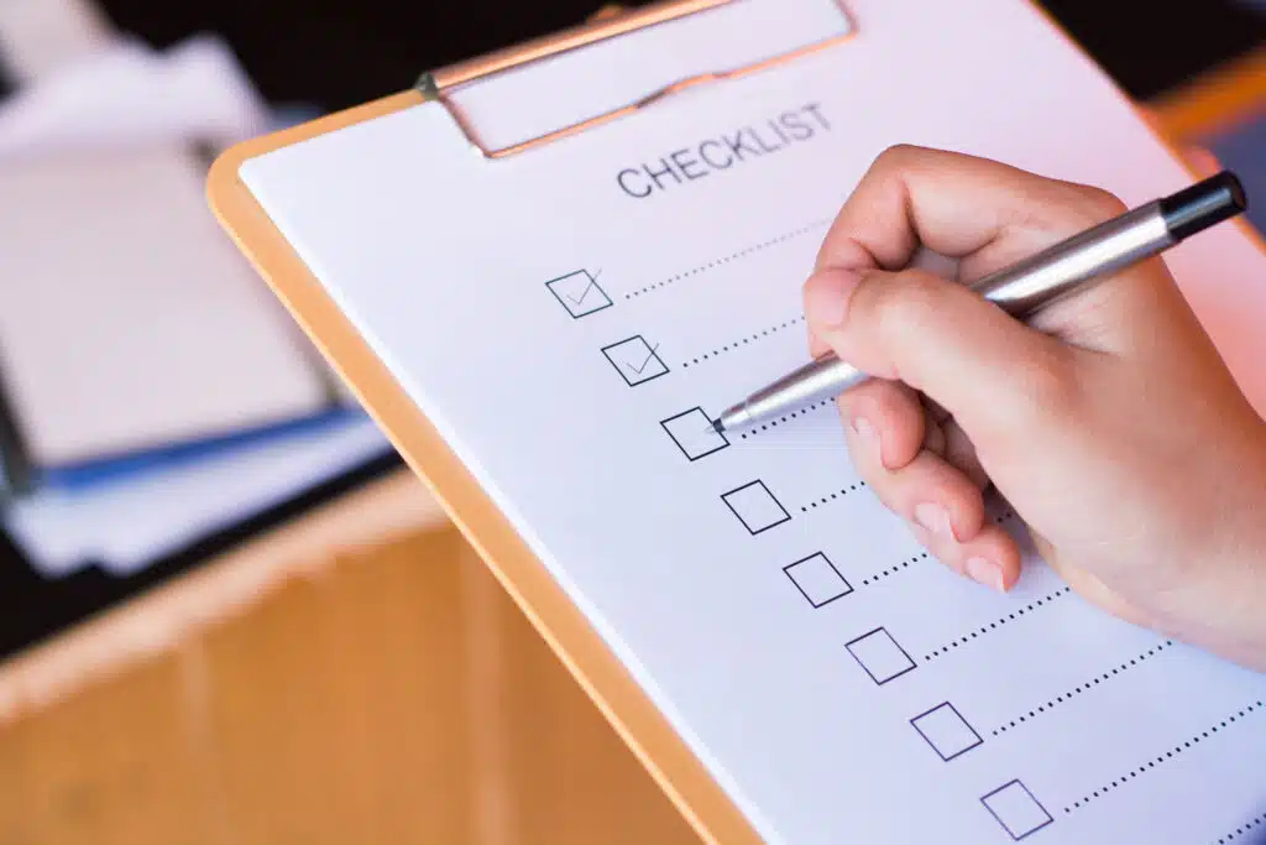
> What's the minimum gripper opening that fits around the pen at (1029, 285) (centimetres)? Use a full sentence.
From the image, the width of the pen at (1029, 285) is estimated at 1.0 centimetres.
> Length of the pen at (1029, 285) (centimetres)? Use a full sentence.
Measured along its longest side, the pen at (1029, 285) is about 13.0 centimetres.
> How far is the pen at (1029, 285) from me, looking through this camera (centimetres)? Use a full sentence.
The depth of the pen at (1029, 285) is 42.8 centimetres.
